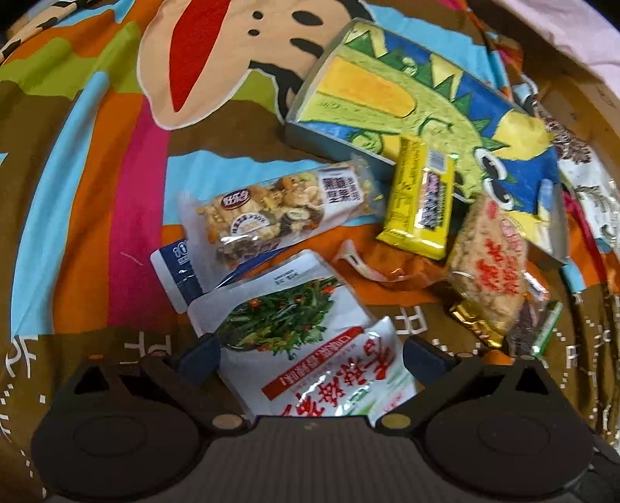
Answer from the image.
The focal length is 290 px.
- point-to-point distance the spot at column 203, row 269–the white vegetable pouch @ column 306, row 333: 6.7 centimeters
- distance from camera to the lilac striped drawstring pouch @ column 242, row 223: not in frame
- est. distance the spot at column 264, row 134 to the spot at column 167, row 438: 23.7 centimeters
